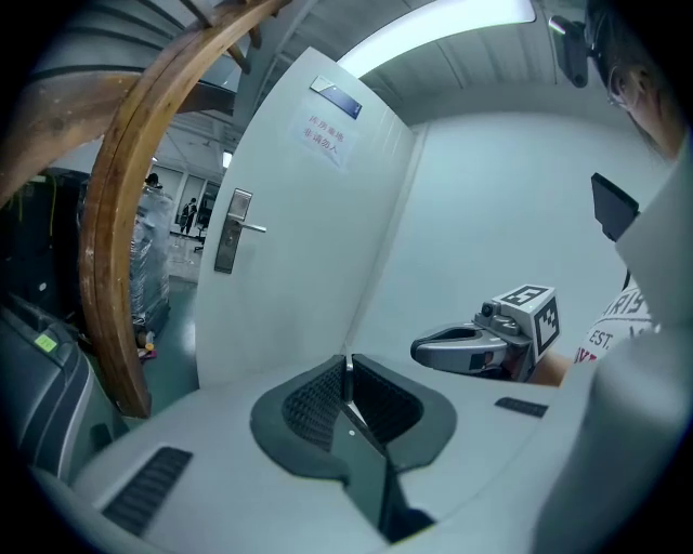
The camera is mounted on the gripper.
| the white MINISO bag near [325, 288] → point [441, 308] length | can't see any white MINISO bag |
